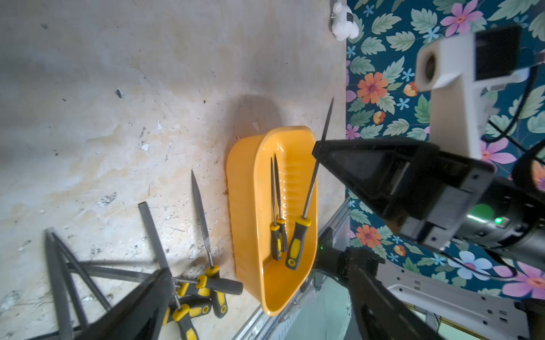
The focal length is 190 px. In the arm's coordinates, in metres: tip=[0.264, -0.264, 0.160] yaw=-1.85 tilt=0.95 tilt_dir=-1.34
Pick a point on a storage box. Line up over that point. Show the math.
Storage box: at (245, 205)
Going straight down, the gripper lands at: (148, 219)
Offset right in the picture ~ 0.091 m
Offset up in the picture ~ 0.003 m
Picture right, in the arm's axes = (cos(yaw), sin(yaw)) = (cos(-1.85), sin(-1.85)) = (-0.276, -0.961)
Picture up, in the arm's axes = (-sin(yaw), cos(yaw)) = (0.961, -0.276)
Move = offset right * picture right + offset up * picture up = 0.091 * (-0.276, -0.961) + 0.003 * (0.961, -0.276) = (-0.022, -0.088) m
Goal = tip + move = (0.264, -0.264) + (-0.022, -0.088) = (0.242, -0.352) m
Distance to move = sqrt((-0.022)**2 + (-0.088)**2) = 0.091 m
Already lined up (within 0.02 m)? 0.091 >= 0.02, so no
